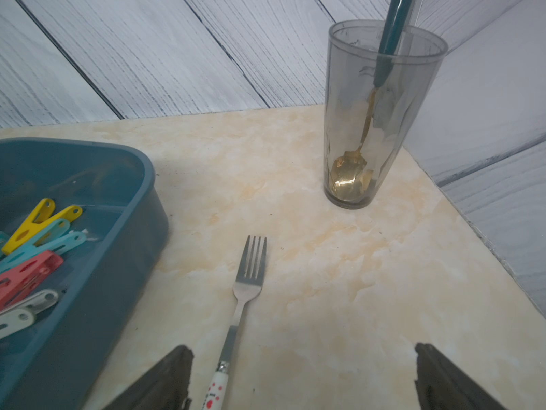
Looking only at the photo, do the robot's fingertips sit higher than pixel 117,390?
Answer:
yes
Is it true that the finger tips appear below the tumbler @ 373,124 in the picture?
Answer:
yes
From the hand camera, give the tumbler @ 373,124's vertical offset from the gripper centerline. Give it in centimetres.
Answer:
up by 6.6 cm
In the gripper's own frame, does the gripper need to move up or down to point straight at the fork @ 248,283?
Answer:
down
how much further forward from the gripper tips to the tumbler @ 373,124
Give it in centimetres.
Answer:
12.1 cm
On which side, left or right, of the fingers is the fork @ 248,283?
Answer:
left
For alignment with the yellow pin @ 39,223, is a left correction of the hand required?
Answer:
yes
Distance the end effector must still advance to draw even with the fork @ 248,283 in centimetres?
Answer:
8.2 cm
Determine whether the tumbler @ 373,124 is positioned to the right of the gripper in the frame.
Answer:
yes
